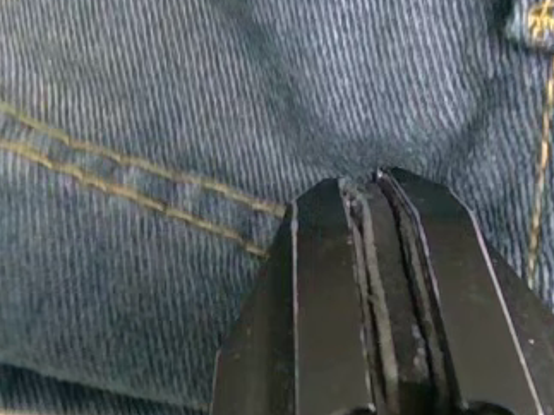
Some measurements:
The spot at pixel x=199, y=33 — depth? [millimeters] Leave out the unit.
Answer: 99
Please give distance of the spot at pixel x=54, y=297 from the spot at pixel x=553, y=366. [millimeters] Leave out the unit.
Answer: 68
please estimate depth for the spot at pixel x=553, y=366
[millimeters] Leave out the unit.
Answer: 61
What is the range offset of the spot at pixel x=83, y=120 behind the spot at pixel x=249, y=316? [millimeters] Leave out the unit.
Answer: 31
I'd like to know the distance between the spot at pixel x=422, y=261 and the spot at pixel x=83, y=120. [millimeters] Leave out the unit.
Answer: 55
